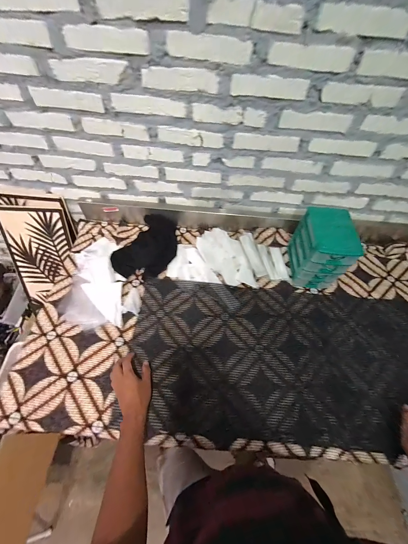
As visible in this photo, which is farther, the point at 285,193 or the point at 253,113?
the point at 285,193

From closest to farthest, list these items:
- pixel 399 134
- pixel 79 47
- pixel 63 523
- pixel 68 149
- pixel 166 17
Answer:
1. pixel 166 17
2. pixel 79 47
3. pixel 399 134
4. pixel 68 149
5. pixel 63 523

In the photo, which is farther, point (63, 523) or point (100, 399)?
point (63, 523)

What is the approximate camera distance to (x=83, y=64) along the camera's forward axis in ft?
1.812

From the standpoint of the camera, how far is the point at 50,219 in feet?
3.188

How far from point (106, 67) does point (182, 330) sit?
730 millimetres

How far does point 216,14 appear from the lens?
464 millimetres

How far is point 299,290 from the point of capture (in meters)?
0.812

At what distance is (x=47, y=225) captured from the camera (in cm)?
98.3

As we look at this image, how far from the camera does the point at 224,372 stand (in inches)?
25.62

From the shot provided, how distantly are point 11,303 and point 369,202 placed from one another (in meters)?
1.864

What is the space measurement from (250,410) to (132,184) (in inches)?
33.09

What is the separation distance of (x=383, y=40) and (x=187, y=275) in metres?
0.753

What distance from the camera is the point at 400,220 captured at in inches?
35.29

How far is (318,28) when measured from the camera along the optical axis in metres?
0.471

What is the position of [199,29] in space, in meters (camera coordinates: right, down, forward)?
(-0.009, -0.524, 0.484)

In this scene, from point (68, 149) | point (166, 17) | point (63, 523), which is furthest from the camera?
point (63, 523)

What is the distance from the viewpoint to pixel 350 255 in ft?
2.194

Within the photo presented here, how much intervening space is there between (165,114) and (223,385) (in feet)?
2.562

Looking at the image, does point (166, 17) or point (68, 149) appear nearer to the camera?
point (166, 17)

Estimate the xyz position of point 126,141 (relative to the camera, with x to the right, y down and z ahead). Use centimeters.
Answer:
(-24.5, -41.2, 70.6)

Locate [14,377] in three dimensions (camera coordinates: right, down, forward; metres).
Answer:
(-0.526, 0.292, 0.621)

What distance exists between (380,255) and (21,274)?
165.4 cm
